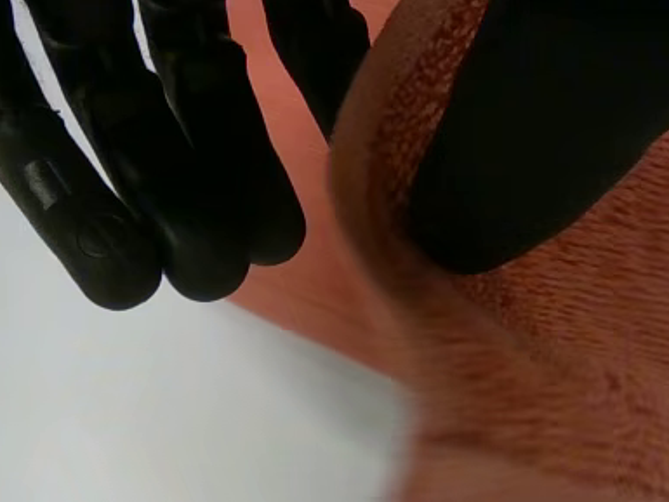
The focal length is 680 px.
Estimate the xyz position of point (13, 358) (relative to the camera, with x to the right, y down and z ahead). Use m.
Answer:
(-0.198, 0.066, 0.402)

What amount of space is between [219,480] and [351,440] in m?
0.067

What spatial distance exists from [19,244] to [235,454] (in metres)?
0.239

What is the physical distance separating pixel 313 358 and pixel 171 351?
0.269 feet

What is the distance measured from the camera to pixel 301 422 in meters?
0.260

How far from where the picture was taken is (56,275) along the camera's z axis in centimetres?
38.8

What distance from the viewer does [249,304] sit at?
11.27 inches

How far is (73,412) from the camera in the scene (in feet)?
1.142

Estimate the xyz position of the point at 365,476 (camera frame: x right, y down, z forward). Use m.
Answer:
(0.011, 0.081, 0.241)

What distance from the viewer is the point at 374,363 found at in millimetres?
250

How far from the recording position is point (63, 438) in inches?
13.74

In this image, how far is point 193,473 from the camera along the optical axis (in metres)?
0.286

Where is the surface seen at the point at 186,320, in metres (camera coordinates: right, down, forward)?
(-0.068, 0.032, 0.308)

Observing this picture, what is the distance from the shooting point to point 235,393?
11.07 inches

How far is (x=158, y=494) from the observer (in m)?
0.296
